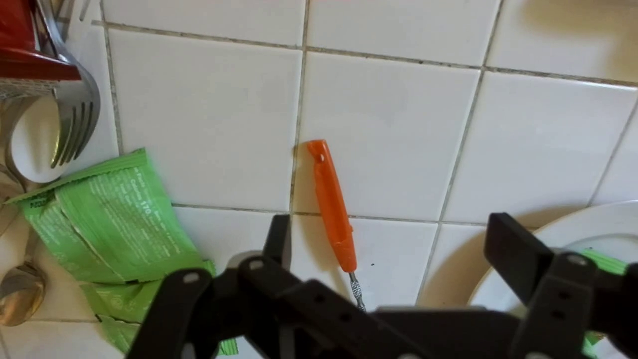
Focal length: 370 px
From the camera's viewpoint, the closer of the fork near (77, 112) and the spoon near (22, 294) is the fork.
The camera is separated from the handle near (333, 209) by 0.249 metres.
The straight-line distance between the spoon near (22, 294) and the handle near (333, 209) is 0.242 metres.
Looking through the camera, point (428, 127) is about 0.244 metres away.
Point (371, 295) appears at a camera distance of 0.304 metres.
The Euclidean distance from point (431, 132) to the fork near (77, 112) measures 0.218 metres.
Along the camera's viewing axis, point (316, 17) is 0.214 metres out.
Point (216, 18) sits 0.212 metres from the camera.
